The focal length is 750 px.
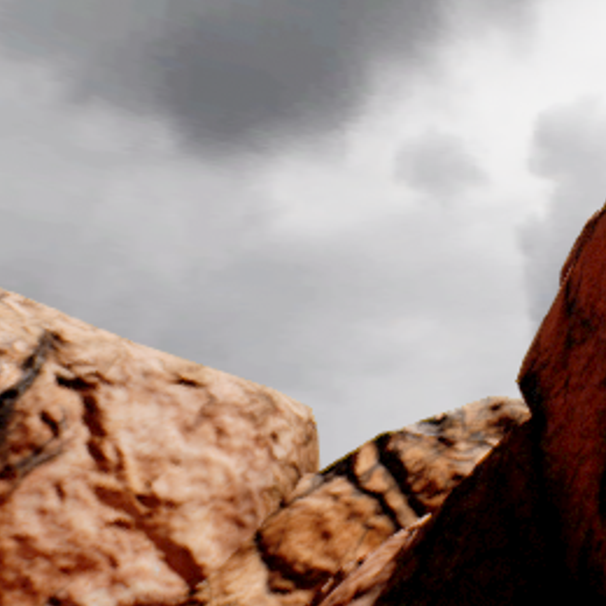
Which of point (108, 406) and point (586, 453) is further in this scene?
point (108, 406)

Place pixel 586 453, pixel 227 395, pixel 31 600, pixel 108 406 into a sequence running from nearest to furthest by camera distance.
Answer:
pixel 586 453, pixel 31 600, pixel 108 406, pixel 227 395

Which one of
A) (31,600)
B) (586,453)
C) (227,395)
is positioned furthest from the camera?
(227,395)

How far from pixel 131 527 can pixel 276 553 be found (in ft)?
21.8

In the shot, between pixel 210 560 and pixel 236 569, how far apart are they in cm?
149

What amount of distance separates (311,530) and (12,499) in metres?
13.1

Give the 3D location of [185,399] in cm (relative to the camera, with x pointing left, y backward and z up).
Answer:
(574, -4226, -487)

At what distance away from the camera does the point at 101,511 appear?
3791cm

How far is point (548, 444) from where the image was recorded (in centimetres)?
1212

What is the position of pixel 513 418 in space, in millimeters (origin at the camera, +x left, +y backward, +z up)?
(-12456, -43117, -6732)

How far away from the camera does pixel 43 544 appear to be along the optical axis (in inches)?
1444

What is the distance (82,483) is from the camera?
3821 cm

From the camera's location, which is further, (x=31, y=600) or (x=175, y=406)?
(x=175, y=406)

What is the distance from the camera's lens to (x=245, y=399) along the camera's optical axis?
144 feet

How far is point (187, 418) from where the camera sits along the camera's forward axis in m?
41.7

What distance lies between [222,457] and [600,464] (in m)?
32.4

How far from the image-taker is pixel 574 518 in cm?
1077

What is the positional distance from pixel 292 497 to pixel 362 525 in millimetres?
5602

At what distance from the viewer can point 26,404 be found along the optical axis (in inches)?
1541

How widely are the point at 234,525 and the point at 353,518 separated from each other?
6.06 m

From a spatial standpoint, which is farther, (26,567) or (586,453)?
(26,567)

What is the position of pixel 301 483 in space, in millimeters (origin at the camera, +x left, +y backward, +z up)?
(-334, -43001, -9665)

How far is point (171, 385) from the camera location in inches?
1670
